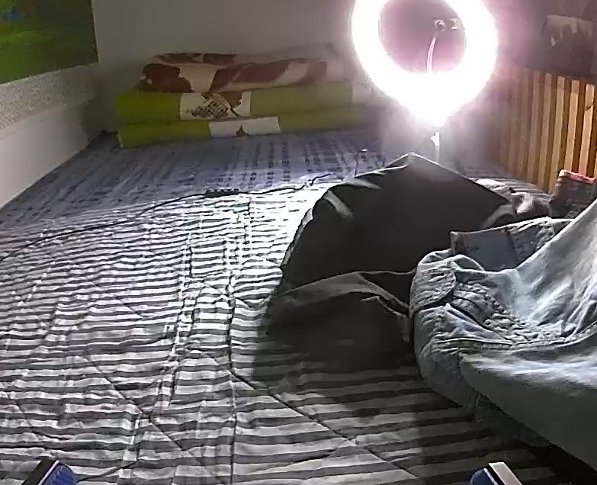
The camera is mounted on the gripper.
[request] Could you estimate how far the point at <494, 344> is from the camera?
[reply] 13 in.
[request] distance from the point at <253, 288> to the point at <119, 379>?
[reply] They're about 9 in apart.
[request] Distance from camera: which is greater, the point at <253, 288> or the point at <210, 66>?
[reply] The point at <210, 66>, it's more distant.
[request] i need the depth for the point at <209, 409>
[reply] About 16 in.
